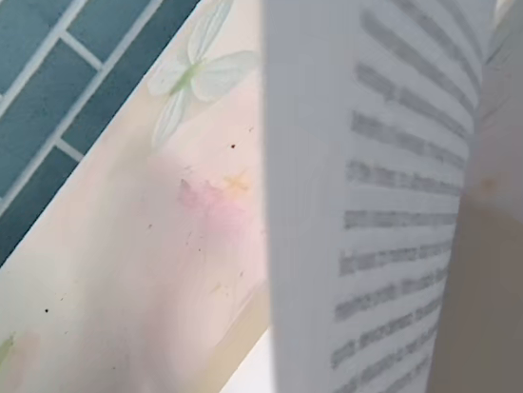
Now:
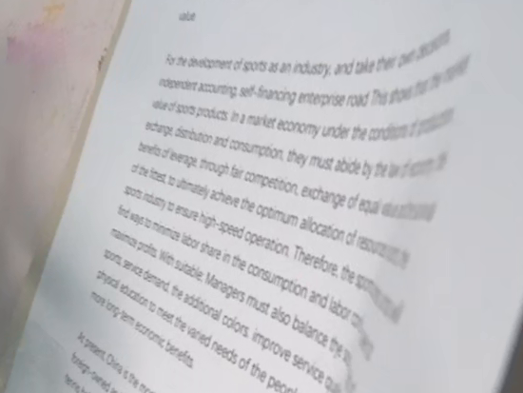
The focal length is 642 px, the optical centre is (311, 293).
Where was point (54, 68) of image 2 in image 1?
[225, 243]
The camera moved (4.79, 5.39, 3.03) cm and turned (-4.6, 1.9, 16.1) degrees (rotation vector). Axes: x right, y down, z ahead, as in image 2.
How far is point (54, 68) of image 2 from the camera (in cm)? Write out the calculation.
Match in image 1: (225, 243)
Lens distortion: small, but non-square pixels can throw off triangulation
Depth by eye ~ 25.9 cm
